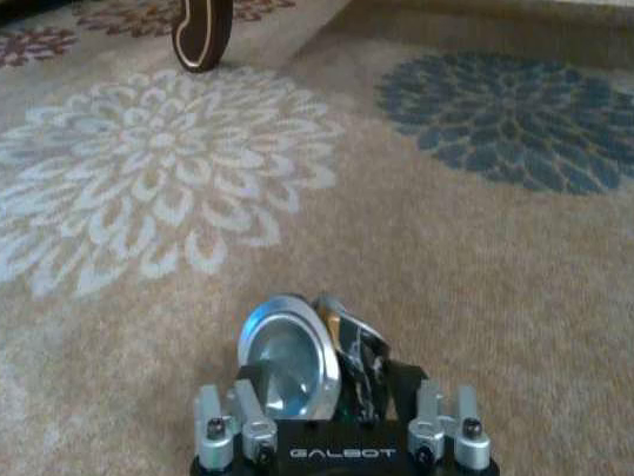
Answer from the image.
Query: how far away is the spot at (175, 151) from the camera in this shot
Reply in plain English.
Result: The depth of the spot at (175, 151) is 461 mm.
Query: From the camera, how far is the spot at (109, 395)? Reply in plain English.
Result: The spot at (109, 395) appears at a camera distance of 246 mm.
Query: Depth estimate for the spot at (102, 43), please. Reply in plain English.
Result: The spot at (102, 43) sits 747 mm from the camera.
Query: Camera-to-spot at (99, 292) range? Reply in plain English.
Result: The camera sees the spot at (99, 292) at a depth of 307 mm.
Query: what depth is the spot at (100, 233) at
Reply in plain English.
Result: The depth of the spot at (100, 233) is 356 mm.
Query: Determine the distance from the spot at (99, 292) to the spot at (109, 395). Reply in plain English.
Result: As the crow flies, the spot at (99, 292) to the spot at (109, 395) is 86 mm.
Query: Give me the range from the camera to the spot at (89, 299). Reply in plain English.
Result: The distance between the camera and the spot at (89, 299) comes out to 302 mm.
